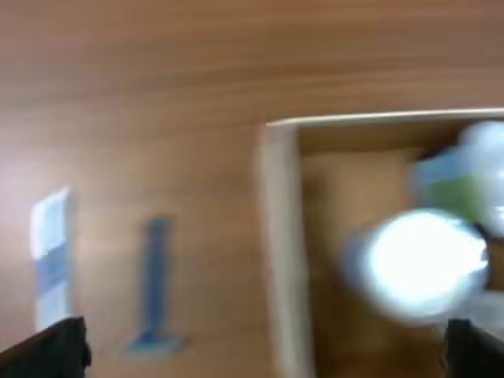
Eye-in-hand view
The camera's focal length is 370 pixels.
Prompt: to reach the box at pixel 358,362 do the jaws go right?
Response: yes

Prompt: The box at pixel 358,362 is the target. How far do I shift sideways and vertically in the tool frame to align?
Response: 3.2 in right and 7.8 in down

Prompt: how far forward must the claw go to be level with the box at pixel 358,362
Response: 6.4 in

